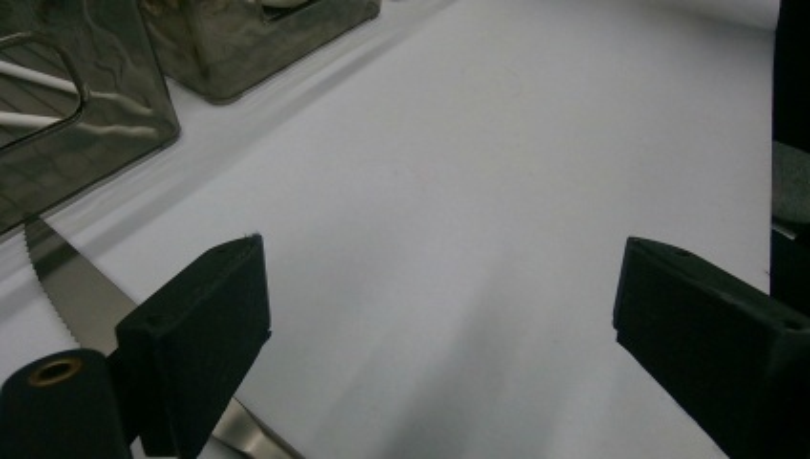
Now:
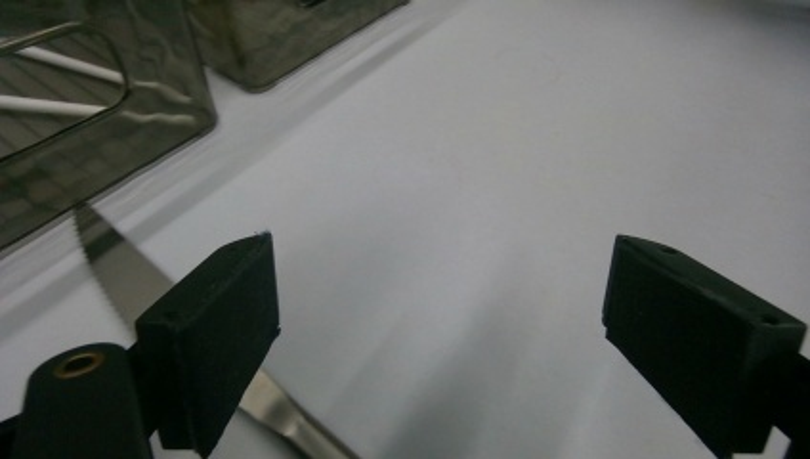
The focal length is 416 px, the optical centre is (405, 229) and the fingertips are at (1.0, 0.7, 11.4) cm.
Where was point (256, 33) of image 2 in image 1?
[221, 45]
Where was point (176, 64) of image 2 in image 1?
[136, 75]
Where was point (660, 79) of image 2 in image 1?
[619, 90]
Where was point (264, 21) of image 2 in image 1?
[228, 34]
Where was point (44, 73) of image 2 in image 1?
out of view
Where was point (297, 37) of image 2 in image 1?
[262, 49]
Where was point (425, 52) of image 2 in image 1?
[391, 66]
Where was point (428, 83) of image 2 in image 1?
[395, 95]
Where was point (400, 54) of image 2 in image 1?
[367, 67]
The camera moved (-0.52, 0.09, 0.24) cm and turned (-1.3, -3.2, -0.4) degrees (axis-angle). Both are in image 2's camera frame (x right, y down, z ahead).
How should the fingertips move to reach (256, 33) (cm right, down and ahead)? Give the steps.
Same point in image 1: (221, 45)
Lens distortion: small
Corrected for the turn = (221, 45) rotated by (1.3, 3.2, 0.4) degrees = (248, 37)
Shift in x = 248 - 256 = -8 px, too small to triangulate
Depth by eye: about 19.5 cm
Right of the camera = (x - centre x) * depth / focal length = (256 - 405) * 19.5 / 416 = -7.0 cm
Down from the camera = (y - centre y) * depth / focal length = (33 - 229) * 19.5 / 416 = -9.2 cm
Offset = (right, down, depth) - fingertips = (-7.0, -9.2, 19.5) - (1.0, 0.7, 11.4) = (-8.0, -9.9, 8.1) cm
Is that point where the fingertips would close? no
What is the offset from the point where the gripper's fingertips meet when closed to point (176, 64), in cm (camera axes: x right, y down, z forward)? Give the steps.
Same point in image 1: (136, 75)
Lens distortion: small
Corrected for the turn = (136, 75) rotated by (1.3, 3.2, 0.4) degrees = (167, 68)
Shift in x = 167 - 176 = -9 px, too small to triangulate
Depth by eye: about 16.6 cm
Right of the camera = (x - centre x) * depth / focal length = (176 - 405) * 16.6 / 416 = -9.1 cm
Down from the camera = (y - centre y) * depth / focal length = (64 - 229) * 16.6 / 416 = -6.6 cm
Offset = (right, down, depth) - fingertips = (-9.1, -6.6, 16.6) - (1.0, 0.7, 11.4) = (-10.1, -7.3, 5.2) cm
Is that point where the fingertips would close? no
